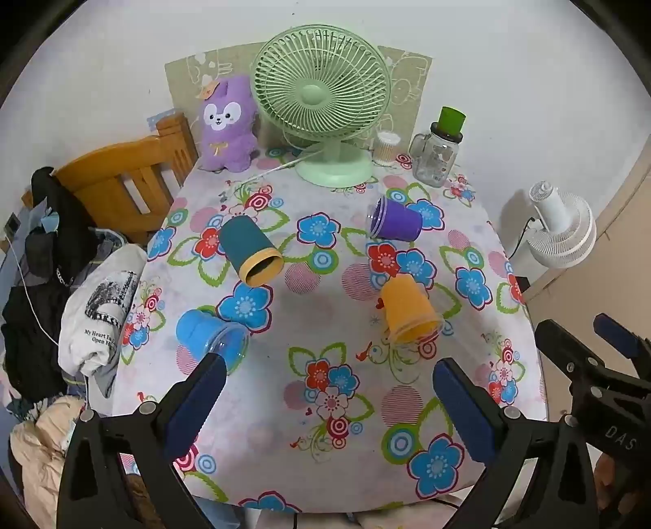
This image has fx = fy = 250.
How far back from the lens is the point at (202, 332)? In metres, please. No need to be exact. Approx. 0.26 metres
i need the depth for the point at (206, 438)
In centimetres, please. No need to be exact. Approx. 25 centimetres
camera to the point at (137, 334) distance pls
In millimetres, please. Approx. 311 millimetres
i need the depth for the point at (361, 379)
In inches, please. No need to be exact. Approx. 12 inches
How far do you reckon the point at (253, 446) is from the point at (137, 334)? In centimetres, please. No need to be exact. Approx. 25 centimetres
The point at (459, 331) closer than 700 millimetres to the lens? Yes
